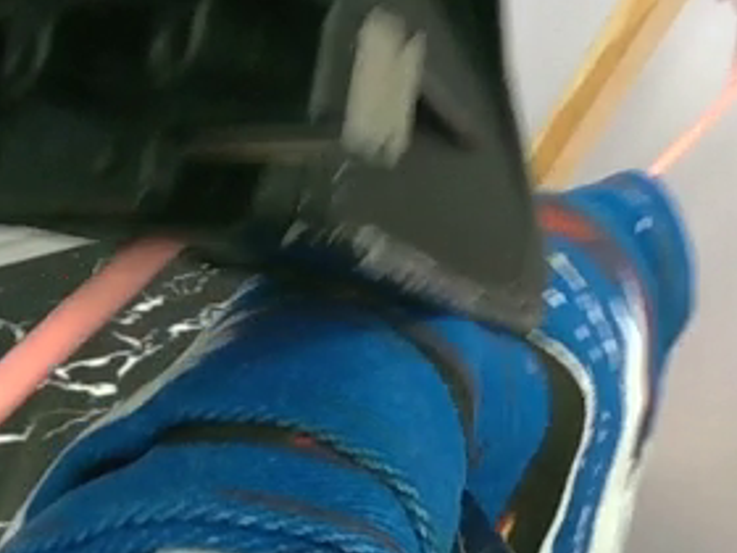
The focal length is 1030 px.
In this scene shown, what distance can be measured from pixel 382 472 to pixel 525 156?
2.46 inches

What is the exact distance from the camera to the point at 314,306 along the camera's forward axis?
135 mm

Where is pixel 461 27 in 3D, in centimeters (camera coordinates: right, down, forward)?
(1.2, -3.2, 13.9)

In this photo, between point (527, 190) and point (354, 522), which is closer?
point (354, 522)

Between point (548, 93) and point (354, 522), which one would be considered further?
point (548, 93)

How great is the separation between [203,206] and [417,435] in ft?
0.133

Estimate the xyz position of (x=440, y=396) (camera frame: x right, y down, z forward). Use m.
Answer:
(0.009, 0.015, 0.132)

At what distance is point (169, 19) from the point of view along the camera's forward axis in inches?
2.98

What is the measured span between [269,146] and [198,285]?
0.832 meters

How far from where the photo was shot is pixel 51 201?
93 mm

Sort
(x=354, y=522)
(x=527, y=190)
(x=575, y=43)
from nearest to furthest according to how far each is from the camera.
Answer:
(x=354, y=522)
(x=527, y=190)
(x=575, y=43)

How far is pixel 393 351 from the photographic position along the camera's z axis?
13.0 centimetres

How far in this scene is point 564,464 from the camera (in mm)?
170

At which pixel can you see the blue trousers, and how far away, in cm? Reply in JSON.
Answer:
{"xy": [327, 443], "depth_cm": 10.8}

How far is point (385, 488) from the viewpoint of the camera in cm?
10.6

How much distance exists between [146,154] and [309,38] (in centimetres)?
1.8

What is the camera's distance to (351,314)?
13.4 centimetres

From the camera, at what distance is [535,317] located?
0.523 ft
